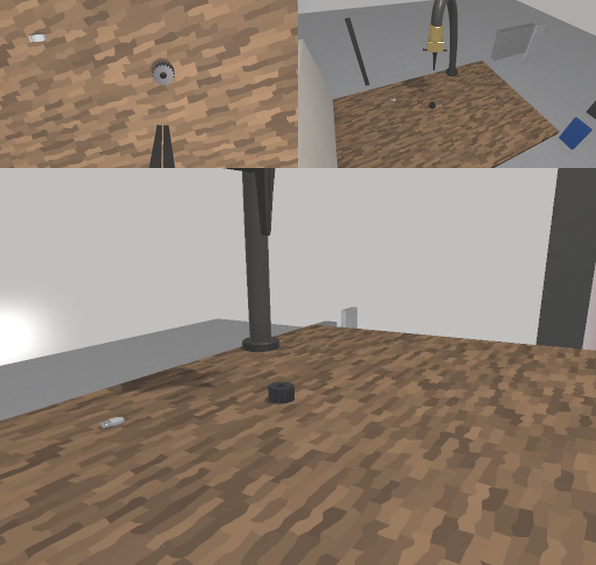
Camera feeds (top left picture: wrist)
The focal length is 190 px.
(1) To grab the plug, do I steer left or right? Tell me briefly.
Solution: Left for the plug.
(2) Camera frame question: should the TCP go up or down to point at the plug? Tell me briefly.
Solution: Should be up.
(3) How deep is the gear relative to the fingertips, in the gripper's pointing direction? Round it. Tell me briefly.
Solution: About 24 cm along the axis.
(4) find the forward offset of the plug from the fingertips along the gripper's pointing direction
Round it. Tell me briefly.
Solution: About 25 cm along the axis.
